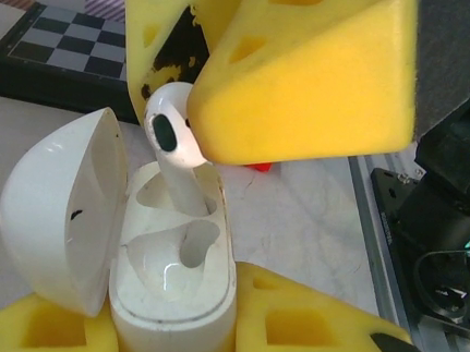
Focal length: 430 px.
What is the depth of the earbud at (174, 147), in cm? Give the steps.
Actual size: about 2.3 cm
Edge pixels: (163, 86), (187, 214)
Size in the image = sqrt((187 - 163)^2 + (214 - 86)^2) = 130 px
Distance = focal length * actual size / size in the image = 430 * 2.3 / 130 = 7.6 cm
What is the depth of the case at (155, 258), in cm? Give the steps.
Actual size: about 4.2 cm
Edge pixels: (35, 146), (234, 331)
Size in the image = sqrt((234 - 35)^2 + (331 - 146)^2) = 272 px
Distance = focal length * actual size / size in the image = 430 * 4.2 / 272 = 6.6 cm
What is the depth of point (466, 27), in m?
0.076
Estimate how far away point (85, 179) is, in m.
0.068
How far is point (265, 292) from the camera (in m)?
0.072
